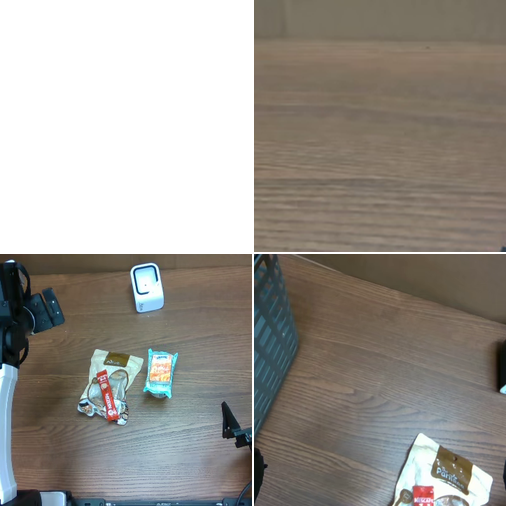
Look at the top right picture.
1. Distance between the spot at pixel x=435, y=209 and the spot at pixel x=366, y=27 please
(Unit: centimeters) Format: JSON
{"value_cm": 29.4}
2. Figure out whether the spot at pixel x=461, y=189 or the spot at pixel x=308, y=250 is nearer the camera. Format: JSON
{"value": "spot at pixel x=308, y=250"}
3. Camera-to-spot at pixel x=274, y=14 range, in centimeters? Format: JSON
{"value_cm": 62.8}
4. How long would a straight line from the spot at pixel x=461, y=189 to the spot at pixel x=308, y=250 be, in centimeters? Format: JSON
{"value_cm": 12.2}
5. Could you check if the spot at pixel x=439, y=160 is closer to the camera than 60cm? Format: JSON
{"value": true}
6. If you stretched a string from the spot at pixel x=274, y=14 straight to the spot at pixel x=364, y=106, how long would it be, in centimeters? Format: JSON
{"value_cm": 19.8}
